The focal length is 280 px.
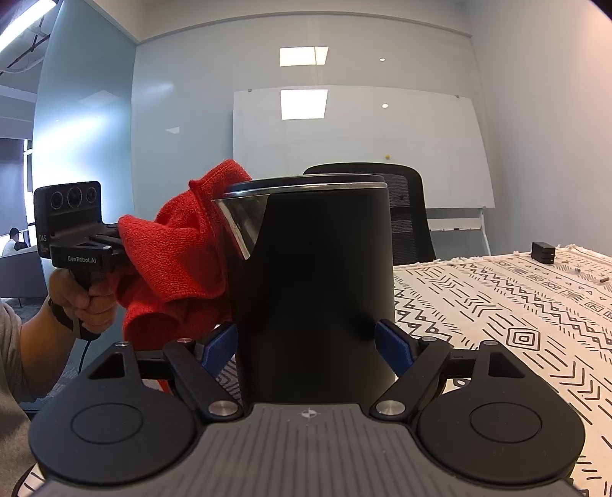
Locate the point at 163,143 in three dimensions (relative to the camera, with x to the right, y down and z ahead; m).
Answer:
(-1.018, -0.847, 1.674)

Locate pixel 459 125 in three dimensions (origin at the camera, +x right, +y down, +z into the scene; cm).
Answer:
(108.3, -99.7, 165.5)

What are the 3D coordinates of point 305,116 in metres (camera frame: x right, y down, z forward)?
(-0.021, -0.930, 1.625)

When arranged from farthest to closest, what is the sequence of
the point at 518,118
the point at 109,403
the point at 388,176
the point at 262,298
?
the point at 518,118 → the point at 388,176 → the point at 262,298 → the point at 109,403

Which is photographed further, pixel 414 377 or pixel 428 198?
pixel 428 198

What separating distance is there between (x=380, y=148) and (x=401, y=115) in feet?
1.017

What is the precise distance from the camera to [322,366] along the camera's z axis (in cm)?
12.8

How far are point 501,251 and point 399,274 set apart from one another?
1.894 metres

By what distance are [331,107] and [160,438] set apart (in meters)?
1.907

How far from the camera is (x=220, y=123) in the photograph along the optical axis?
1.667m

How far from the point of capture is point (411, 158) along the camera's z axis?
1.665 m

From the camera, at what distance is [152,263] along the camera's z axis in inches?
6.59

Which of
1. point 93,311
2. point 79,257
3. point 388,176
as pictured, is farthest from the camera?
point 388,176

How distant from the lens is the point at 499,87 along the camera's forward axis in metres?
1.483

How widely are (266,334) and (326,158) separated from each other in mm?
1667

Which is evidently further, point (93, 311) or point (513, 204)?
point (513, 204)

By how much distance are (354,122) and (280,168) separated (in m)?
0.564

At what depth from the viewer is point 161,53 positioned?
61.38 inches

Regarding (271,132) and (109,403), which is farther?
(271,132)

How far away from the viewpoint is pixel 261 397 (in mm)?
137

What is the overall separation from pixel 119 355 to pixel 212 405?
0.129ft

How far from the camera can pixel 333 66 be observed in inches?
64.56

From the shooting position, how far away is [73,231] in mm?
208
